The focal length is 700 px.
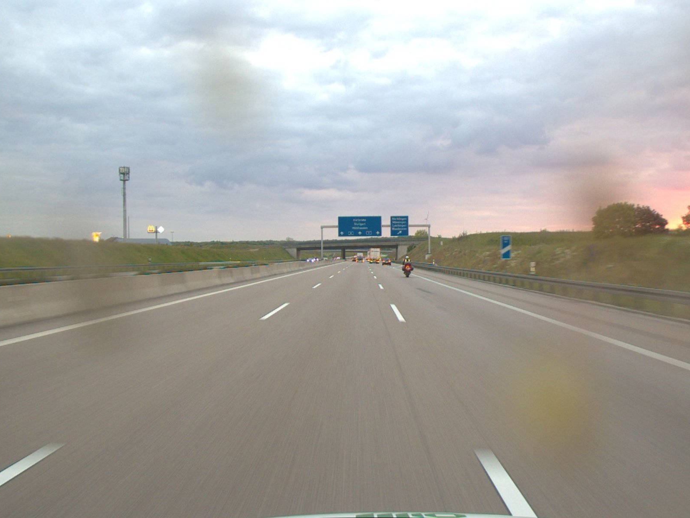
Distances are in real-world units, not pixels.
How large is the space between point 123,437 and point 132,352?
529 cm

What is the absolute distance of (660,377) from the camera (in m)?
8.96

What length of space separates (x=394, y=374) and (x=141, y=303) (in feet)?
48.2

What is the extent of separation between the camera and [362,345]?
475 inches

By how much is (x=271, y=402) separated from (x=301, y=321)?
9.08 meters

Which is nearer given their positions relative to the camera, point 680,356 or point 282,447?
point 282,447

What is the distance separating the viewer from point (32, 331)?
45.2 feet

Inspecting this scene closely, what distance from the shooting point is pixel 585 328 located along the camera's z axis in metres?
15.4

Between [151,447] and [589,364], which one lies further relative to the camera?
[589,364]

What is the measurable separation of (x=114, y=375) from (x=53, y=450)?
3.60 meters

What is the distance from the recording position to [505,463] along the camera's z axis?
516 cm

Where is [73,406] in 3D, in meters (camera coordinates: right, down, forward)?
(-2.74, 1.42, 7.18)

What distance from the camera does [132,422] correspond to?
6484 millimetres

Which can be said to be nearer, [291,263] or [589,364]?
[589,364]

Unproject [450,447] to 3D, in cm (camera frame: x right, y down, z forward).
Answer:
(86, 147, 567)

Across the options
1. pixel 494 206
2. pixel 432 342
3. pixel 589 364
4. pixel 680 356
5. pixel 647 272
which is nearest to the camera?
pixel 589 364

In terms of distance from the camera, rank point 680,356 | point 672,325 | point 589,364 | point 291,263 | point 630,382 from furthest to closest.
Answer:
point 291,263
point 672,325
point 680,356
point 589,364
point 630,382

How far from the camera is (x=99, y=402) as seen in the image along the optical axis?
24.4 ft

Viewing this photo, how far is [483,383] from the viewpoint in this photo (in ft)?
27.7

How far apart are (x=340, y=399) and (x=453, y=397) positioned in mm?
1255

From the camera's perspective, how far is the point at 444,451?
5544 mm

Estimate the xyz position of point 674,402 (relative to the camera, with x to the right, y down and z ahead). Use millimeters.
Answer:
(3613, 1493, 7501)

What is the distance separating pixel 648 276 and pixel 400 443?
26799 mm
